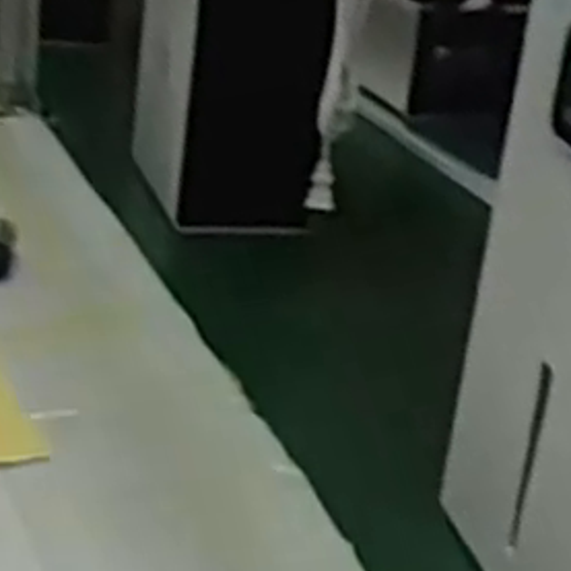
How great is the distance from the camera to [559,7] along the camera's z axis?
0.736 metres

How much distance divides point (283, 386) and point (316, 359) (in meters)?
0.037

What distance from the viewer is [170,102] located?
145.4 centimetres

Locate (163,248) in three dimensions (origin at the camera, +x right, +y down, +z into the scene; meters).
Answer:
(-0.116, -0.036, 1.349)

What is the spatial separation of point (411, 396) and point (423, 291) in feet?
0.317

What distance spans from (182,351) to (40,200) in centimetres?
32.4

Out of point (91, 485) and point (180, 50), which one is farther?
point (180, 50)

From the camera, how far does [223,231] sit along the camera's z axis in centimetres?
134.1

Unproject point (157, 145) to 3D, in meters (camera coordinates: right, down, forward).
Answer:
(-0.136, -0.149, 1.495)

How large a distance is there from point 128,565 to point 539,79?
352 mm

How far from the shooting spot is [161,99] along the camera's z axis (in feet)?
4.771

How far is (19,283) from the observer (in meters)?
1.162

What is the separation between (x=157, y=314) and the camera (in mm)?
1099

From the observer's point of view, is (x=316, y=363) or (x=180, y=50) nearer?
(x=316, y=363)

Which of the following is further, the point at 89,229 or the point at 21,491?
the point at 89,229

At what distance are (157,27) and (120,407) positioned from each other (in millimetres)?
576

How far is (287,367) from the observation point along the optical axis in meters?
1.244

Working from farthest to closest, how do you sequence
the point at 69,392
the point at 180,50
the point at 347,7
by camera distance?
the point at 180,50 → the point at 347,7 → the point at 69,392

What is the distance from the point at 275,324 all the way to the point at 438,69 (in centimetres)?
61.5

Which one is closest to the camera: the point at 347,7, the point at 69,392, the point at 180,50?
the point at 69,392

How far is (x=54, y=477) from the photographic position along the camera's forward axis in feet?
2.870

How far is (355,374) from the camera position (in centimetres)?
120.3

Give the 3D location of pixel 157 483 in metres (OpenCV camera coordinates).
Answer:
(-0.078, 0.121, 0.863)
